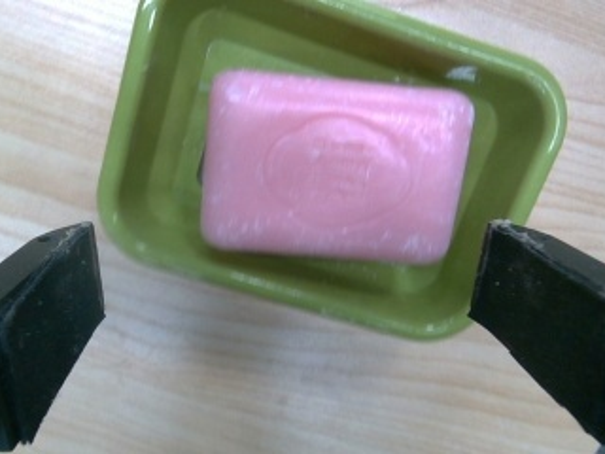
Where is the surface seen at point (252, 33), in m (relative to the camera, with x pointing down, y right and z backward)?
(-0.062, -0.016, -0.131)

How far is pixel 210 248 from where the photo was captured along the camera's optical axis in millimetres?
132

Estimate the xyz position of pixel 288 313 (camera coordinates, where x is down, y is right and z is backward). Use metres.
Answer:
(0.036, -0.006, -0.171)

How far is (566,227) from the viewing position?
0.174 m

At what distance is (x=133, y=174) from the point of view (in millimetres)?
121

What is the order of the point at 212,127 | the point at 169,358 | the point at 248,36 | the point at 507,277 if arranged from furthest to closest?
the point at 169,358 > the point at 248,36 > the point at 212,127 > the point at 507,277

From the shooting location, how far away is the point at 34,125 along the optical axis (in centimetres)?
14.1

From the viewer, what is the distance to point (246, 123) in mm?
108

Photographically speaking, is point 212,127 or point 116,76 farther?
point 116,76

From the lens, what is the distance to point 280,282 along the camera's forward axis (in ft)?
0.423

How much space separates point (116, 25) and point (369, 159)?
100 mm

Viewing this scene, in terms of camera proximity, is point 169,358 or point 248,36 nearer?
point 248,36

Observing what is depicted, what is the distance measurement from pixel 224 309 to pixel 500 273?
110 mm

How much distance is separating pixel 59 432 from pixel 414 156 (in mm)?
188

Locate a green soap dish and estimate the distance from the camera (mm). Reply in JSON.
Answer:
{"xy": [148, 142], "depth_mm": 124}

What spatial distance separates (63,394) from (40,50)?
0.141m

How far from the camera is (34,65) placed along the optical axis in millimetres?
136

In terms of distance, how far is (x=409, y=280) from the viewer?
0.155 metres
